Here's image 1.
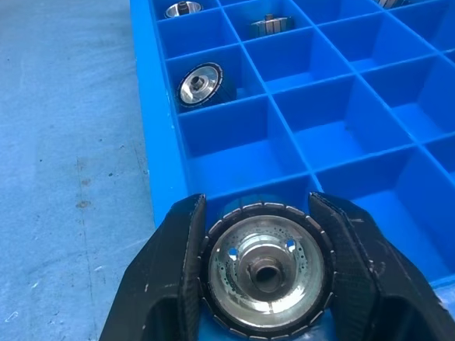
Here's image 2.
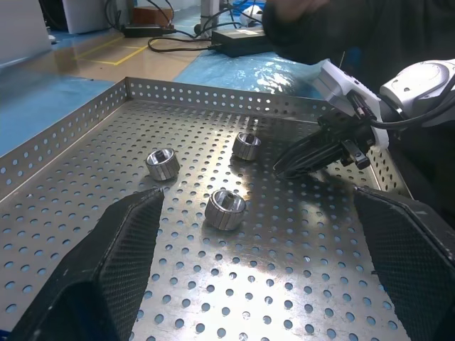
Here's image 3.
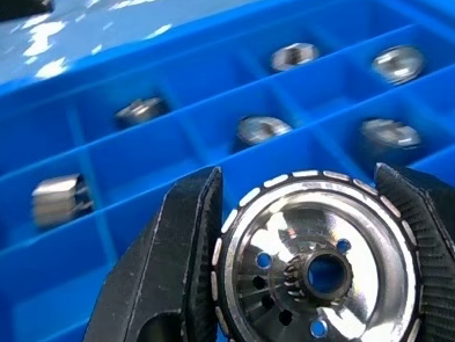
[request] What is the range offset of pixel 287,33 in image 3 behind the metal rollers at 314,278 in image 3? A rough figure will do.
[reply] 20cm
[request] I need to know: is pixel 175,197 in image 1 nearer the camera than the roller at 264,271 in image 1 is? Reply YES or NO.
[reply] NO
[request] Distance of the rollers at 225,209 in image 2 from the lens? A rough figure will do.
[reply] 25cm
